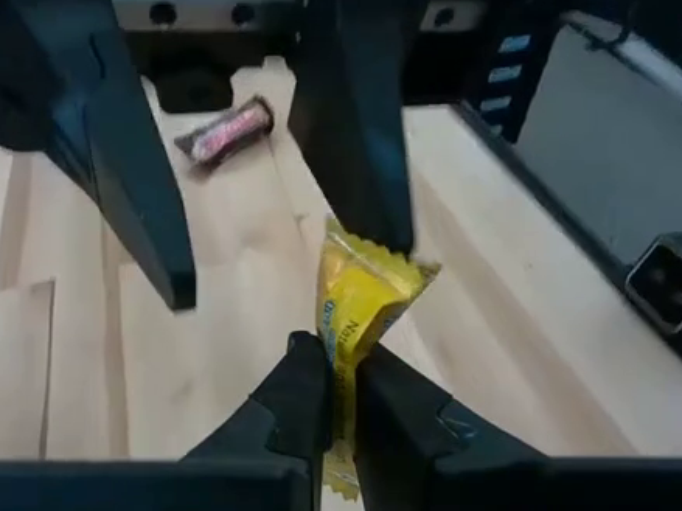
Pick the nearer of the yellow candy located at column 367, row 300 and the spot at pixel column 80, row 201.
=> yellow candy located at column 367, row 300
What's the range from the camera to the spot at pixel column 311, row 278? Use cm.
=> 34.2
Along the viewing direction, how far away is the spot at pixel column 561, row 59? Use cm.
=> 232.3
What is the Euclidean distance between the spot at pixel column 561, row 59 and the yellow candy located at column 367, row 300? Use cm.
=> 257.8
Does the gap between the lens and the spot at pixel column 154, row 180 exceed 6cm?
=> yes
